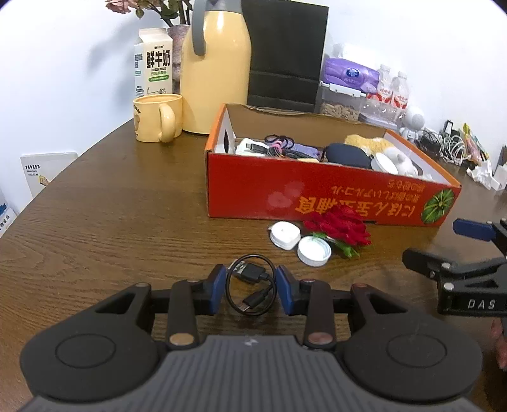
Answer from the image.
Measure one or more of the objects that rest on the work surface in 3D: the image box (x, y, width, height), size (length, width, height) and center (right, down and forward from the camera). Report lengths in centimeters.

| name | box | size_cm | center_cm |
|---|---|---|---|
| black USB connector | [233, 261, 33, 24] | [2.2, 1.2, 1.9] | [-0.3, 5.4, 17.1] |

